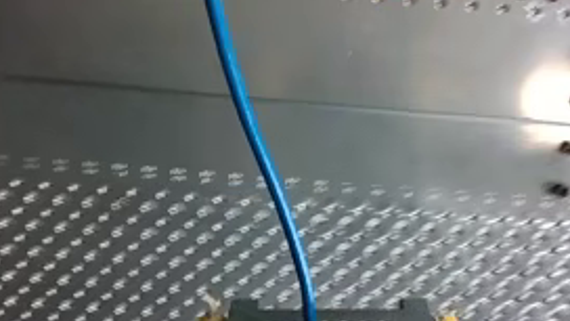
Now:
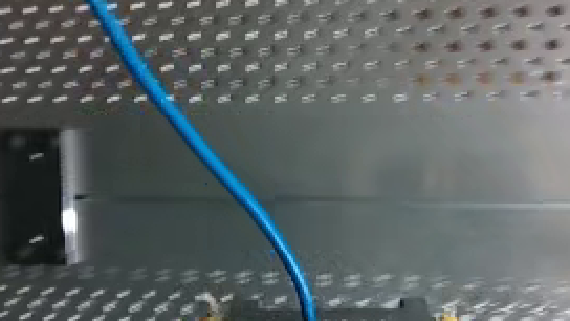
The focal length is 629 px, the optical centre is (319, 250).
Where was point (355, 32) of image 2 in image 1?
out of view
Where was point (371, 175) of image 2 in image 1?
[285, 73]
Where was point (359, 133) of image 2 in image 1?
[274, 28]
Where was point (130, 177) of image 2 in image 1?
[24, 56]
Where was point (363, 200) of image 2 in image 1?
[275, 99]
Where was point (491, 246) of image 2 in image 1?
[397, 154]
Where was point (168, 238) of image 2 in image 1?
[66, 126]
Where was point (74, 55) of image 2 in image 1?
out of view
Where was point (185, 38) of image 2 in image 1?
out of view
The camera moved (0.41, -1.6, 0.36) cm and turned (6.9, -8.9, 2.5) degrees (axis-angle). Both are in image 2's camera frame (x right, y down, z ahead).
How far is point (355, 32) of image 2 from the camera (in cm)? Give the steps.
Match in image 1: out of view, so can't triangulate
Depth by eye ~ 41.0 cm
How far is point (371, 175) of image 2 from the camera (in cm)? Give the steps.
Match in image 1: (285, 73)
Lens distortion: small
Corrected for the turn = (285, 73) rotated by (-6.9, 8.9, -2.5) degrees = (377, 152)
Parallax in y = 152 - 175 = -23 px
Pixels from centre = 152 - 250 = -98 px
Depth = (focal length * move down - pixels from centre * move ahead) / parallax = (629 * (-1.6) - (-98) * 0.36) / (-23) = (-1006.4 - (-35.28)) / (-23) = -971.12 / (-23) = 42.2 cm
